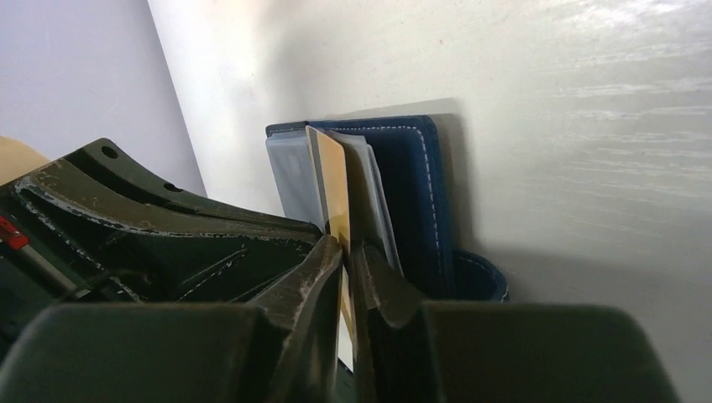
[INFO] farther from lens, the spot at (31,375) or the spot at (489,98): the spot at (489,98)
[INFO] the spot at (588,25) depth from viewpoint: 6.8cm
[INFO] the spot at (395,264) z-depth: 12.3cm
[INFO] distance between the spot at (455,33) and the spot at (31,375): 10.2cm
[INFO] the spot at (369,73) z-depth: 13.2cm
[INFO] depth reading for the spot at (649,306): 7.3cm
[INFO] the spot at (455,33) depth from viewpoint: 9.5cm
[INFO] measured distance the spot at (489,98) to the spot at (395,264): 6.0cm
